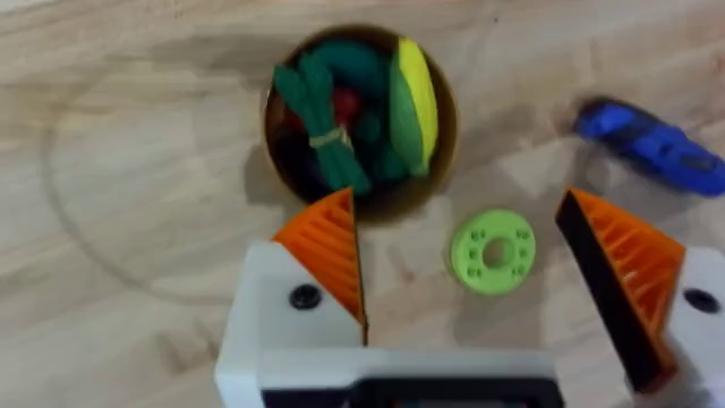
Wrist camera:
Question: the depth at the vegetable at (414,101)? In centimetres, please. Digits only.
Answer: 27.3

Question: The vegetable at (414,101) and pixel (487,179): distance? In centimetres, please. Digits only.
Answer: 18.0

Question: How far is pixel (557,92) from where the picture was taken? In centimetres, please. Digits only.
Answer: 43.4

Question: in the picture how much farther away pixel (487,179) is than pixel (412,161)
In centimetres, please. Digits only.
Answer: 11.7

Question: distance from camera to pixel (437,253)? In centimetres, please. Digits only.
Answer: 41.3

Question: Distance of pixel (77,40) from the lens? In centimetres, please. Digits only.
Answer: 32.2

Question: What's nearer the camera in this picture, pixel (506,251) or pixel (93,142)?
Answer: pixel (93,142)

